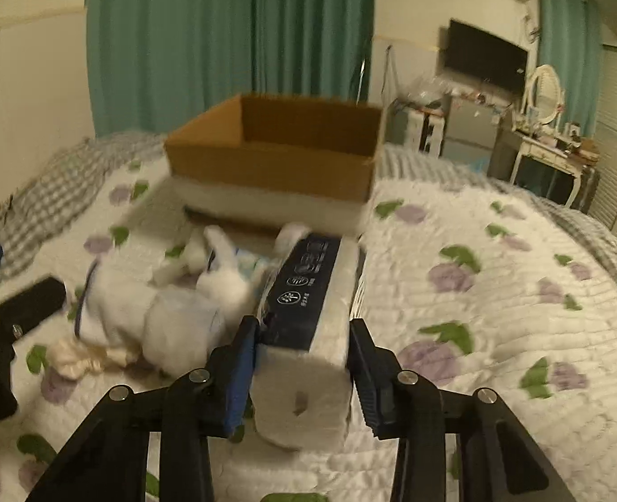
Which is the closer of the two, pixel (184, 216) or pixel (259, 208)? I'd say pixel (259, 208).
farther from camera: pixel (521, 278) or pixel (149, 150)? I'd go with pixel (149, 150).
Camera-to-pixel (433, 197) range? I'd say 14.1 in.
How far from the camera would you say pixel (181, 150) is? The camera is 9.5 in from pixel (181, 150).
